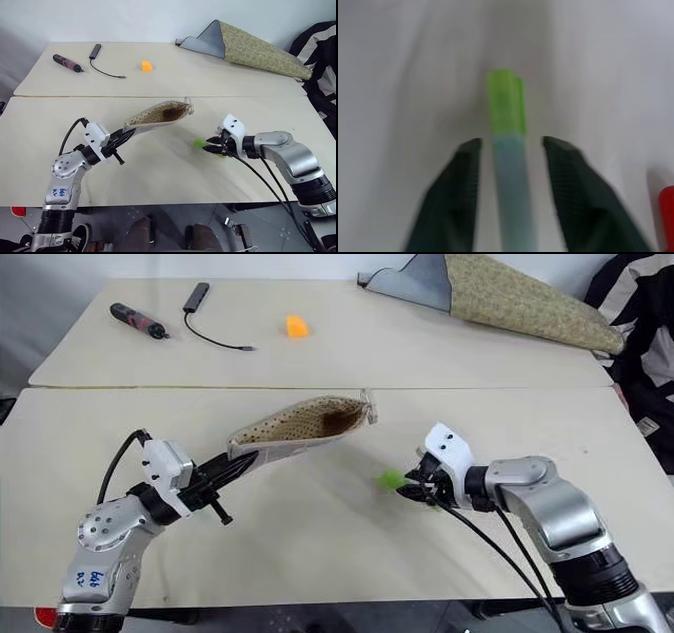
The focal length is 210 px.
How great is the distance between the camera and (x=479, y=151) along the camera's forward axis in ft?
0.28

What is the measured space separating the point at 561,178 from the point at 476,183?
32 mm

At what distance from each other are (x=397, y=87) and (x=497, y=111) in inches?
2.98

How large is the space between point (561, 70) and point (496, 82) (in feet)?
0.18

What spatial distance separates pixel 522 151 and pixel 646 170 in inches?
3.24

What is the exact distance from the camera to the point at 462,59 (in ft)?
0.45

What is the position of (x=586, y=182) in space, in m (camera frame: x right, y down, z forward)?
(0.026, 0.018, 0.064)

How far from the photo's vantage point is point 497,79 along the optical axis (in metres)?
0.11

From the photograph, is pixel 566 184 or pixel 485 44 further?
pixel 485 44

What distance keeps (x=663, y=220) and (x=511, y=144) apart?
0.10 m

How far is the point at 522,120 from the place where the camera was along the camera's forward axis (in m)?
0.11

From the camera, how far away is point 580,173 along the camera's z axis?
67 mm

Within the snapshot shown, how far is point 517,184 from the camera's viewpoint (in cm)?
9.7

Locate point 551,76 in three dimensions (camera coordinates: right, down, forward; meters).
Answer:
(0.031, -0.032, 0.133)

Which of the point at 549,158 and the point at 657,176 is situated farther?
the point at 657,176

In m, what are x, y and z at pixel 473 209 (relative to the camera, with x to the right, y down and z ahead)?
(-0.010, 0.029, 0.071)

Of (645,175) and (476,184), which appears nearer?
(476,184)

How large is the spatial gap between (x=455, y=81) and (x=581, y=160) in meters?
0.09

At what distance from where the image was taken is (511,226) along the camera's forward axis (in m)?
0.09

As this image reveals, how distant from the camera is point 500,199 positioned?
0.315ft

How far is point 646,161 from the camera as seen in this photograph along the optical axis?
0.13m
